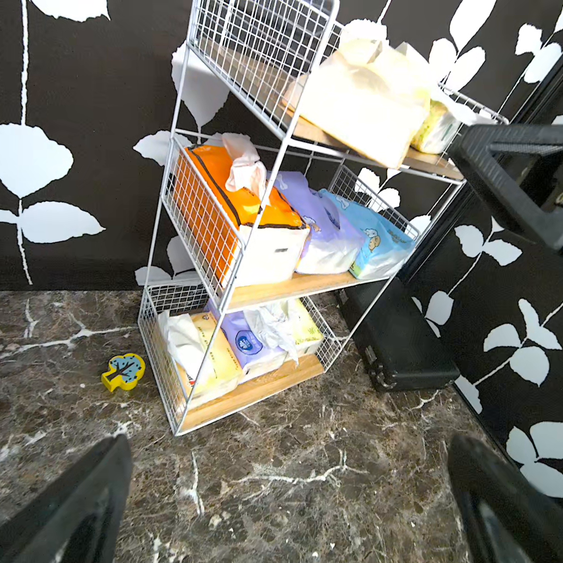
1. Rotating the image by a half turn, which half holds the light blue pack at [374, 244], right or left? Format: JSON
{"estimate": "left"}
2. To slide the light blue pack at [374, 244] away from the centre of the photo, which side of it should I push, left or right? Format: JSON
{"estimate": "left"}
